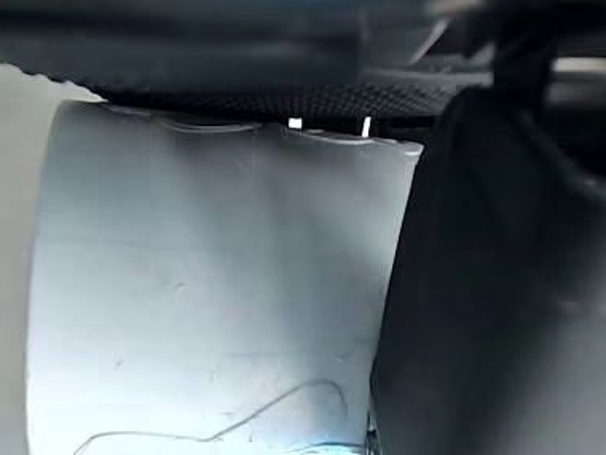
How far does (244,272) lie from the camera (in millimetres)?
76

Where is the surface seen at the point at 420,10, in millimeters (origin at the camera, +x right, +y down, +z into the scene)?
(11, -21, 49)

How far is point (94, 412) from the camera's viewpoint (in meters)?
0.07

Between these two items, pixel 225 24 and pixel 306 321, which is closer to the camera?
pixel 225 24

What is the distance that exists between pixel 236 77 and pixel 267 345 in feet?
0.13

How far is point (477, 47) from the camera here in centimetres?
5.3

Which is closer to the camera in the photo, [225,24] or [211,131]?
[225,24]

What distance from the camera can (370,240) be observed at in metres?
0.08

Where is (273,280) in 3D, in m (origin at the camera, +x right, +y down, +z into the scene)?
(-0.005, 0.008, 0.076)

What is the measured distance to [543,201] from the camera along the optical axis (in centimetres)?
4.2

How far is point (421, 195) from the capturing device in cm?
6.0

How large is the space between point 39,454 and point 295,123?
72 millimetres

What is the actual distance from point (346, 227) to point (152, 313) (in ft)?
0.11

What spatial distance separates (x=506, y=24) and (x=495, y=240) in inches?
0.85

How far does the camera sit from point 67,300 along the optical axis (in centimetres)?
7.1

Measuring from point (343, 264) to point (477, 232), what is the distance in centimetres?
3.1

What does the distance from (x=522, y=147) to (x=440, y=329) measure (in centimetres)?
2.2

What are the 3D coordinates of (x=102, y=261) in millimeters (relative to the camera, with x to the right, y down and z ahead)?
(-31, 5, 73)

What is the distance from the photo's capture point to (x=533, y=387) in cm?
4.6

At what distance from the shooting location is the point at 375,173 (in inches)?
3.29
